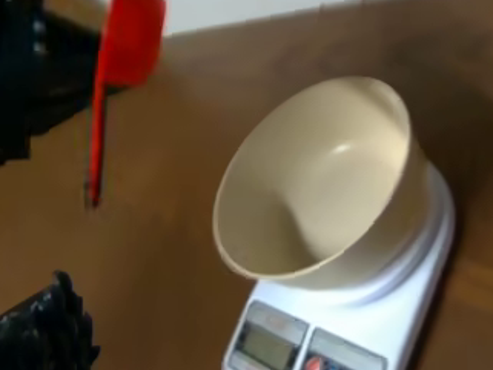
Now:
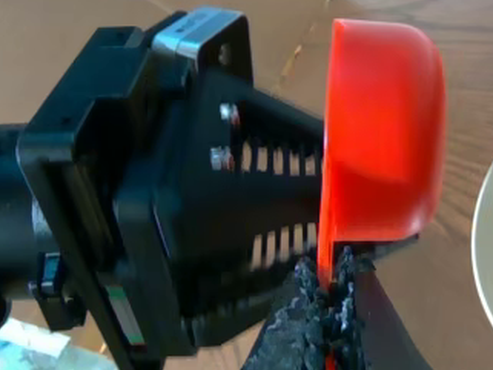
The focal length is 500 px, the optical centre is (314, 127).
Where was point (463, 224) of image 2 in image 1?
hidden
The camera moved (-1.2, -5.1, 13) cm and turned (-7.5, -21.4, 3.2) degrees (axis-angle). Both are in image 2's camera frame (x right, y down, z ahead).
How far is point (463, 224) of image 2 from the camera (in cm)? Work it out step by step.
Same point in image 1: hidden, so can't triangulate
Depth by eye ≈ 41.3 cm
